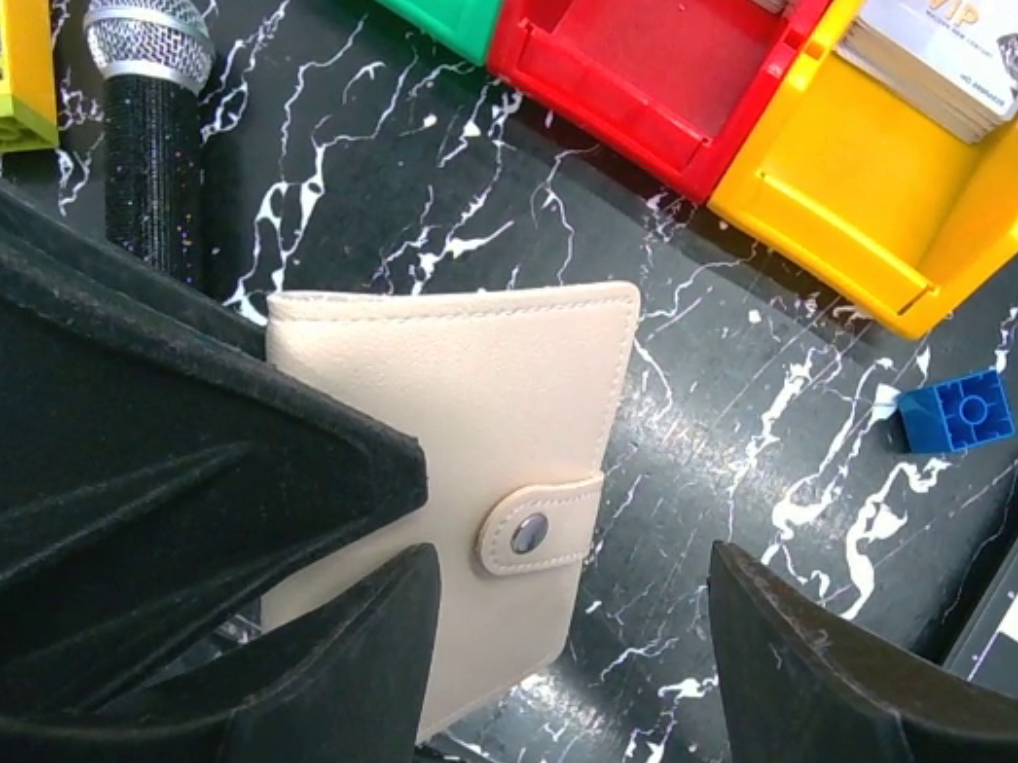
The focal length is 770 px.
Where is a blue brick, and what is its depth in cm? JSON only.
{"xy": [952, 413], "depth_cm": 35.2}
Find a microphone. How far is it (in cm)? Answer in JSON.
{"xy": [150, 106], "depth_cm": 33.2}
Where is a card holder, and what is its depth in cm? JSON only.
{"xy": [466, 456], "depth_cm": 14.3}
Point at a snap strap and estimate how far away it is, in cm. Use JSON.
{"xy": [532, 530], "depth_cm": 16.2}
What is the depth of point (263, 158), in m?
0.373
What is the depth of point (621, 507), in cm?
38.0
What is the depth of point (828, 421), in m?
0.387
